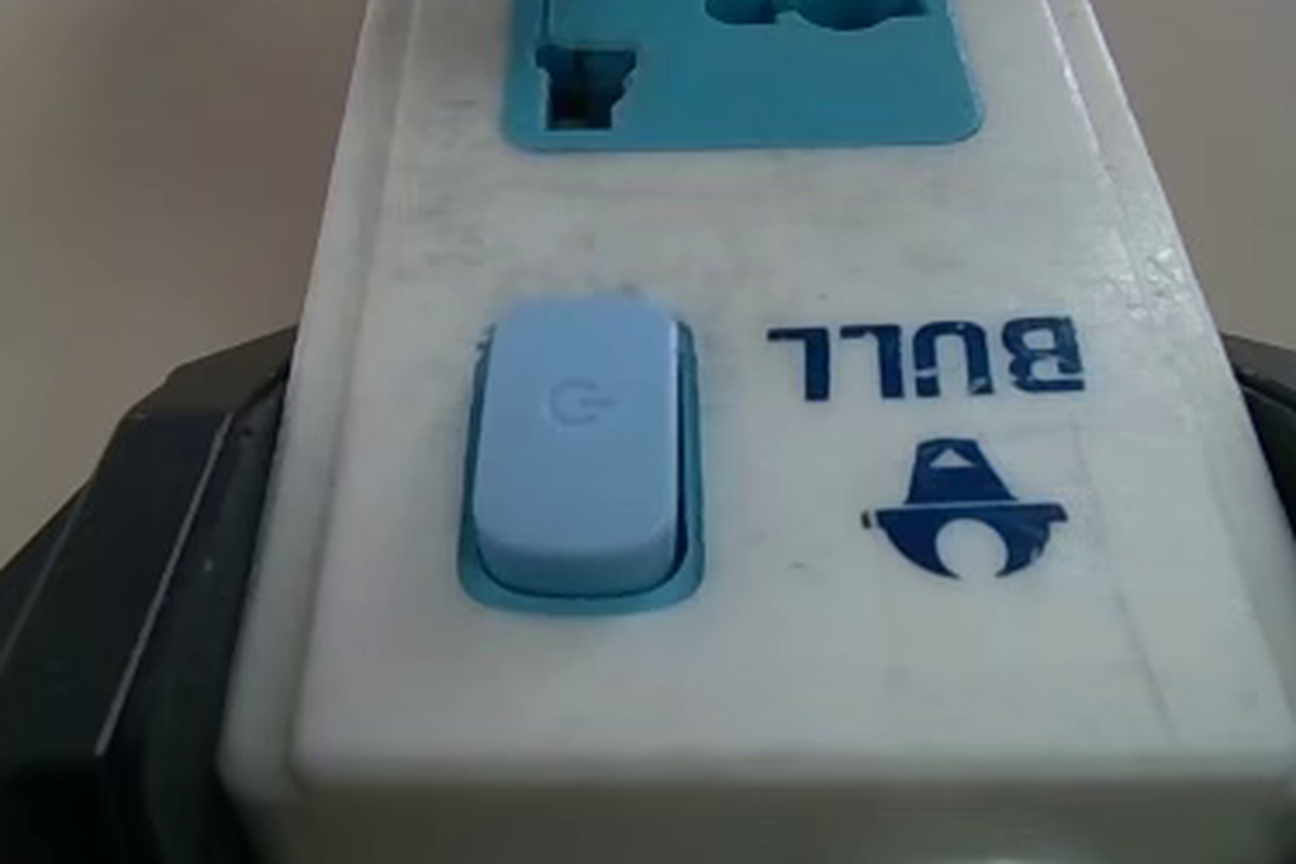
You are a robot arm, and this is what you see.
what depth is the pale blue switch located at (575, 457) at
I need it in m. 0.072
